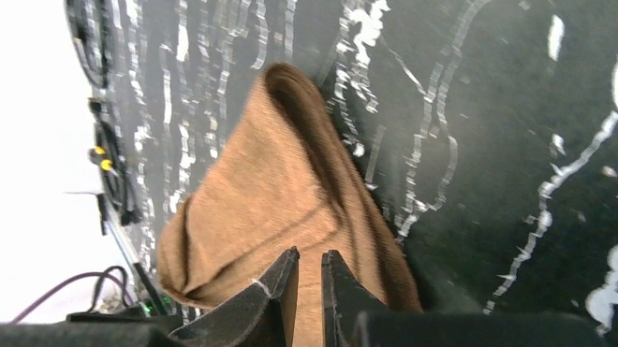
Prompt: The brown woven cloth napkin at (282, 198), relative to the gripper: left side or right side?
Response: left

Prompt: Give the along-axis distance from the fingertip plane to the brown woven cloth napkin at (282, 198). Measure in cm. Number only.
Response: 5.6

